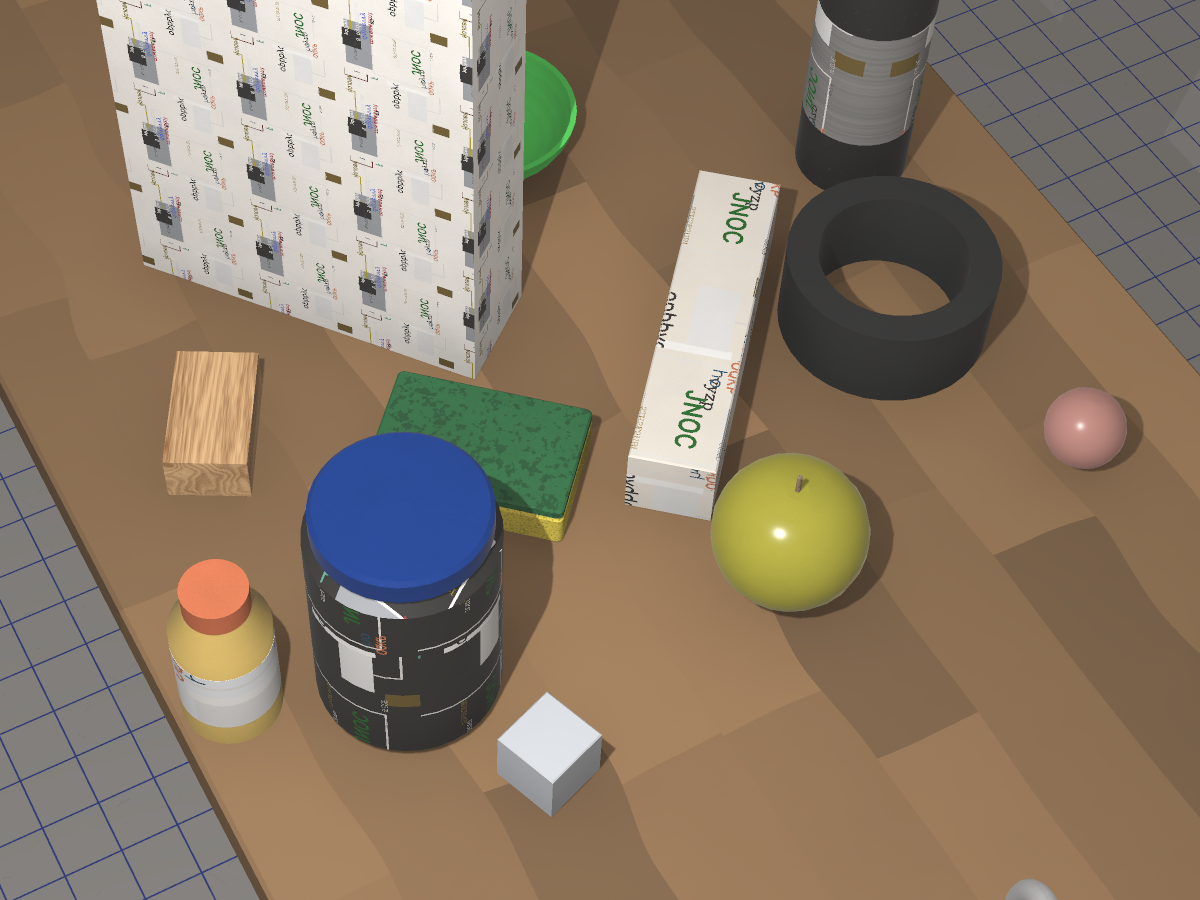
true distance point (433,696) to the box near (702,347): 237 mm
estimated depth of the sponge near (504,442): 1146 mm
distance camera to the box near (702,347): 1166 mm
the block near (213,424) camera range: 1146 mm
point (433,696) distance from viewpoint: 1036 mm
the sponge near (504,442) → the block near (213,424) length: 139 mm
